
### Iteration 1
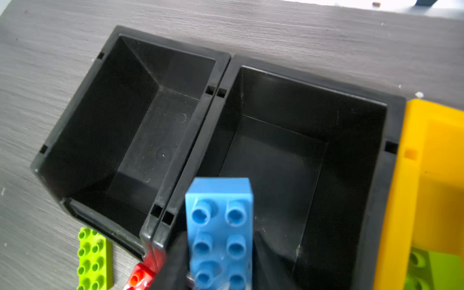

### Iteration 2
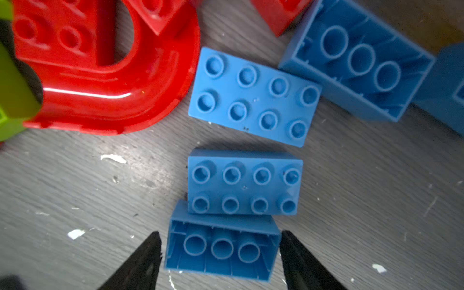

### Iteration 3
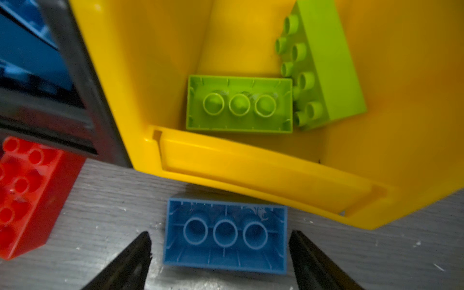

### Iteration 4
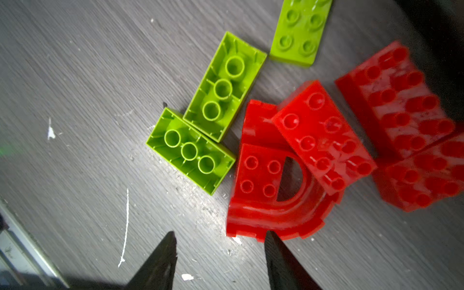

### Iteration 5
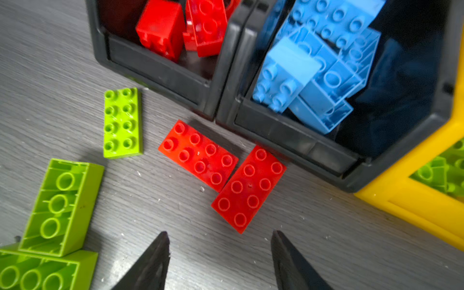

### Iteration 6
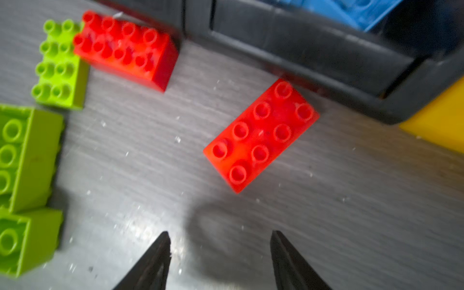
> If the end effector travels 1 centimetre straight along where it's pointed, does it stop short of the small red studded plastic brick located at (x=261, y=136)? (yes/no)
yes
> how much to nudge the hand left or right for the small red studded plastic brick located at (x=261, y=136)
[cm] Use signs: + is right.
2.3
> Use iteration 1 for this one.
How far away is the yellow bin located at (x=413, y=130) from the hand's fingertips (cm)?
12.9
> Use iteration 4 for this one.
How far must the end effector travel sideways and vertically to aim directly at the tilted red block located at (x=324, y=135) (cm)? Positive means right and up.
6.1, 4.9
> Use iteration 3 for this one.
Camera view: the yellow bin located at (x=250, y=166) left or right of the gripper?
right
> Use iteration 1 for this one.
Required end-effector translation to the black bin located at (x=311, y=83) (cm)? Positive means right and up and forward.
6.5, 7.3, 6.0
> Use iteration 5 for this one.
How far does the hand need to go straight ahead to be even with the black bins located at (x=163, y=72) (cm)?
8.2
